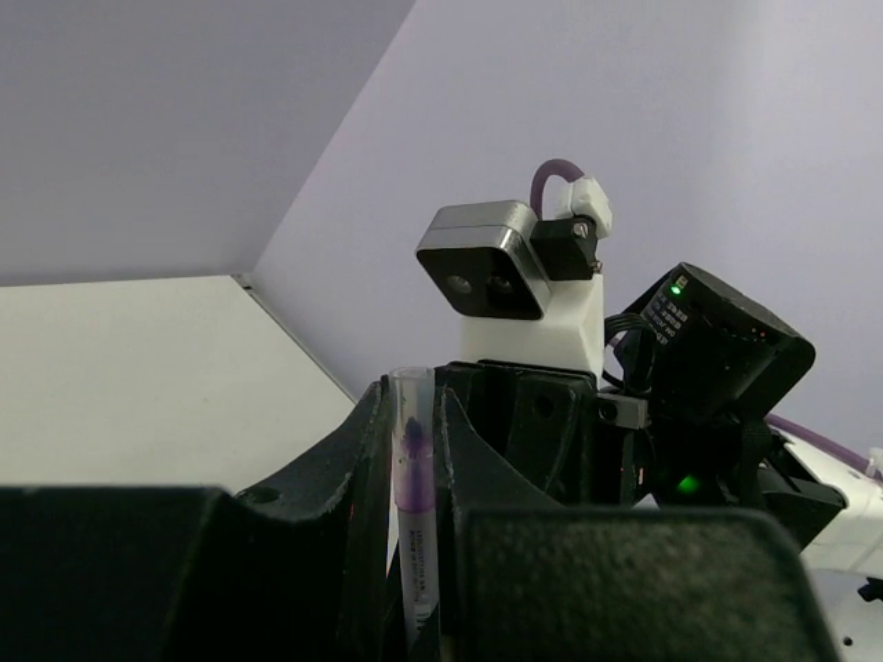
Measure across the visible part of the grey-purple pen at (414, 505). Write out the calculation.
Physical size ≈ 7.9 cm
Opposite edges: (411, 368), (417, 634)
Apparent size = sqrt((417 - 411)^2 + (634 - 368)^2) = 266 px
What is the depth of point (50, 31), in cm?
43.5
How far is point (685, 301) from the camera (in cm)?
22.5
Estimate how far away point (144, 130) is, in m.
0.56
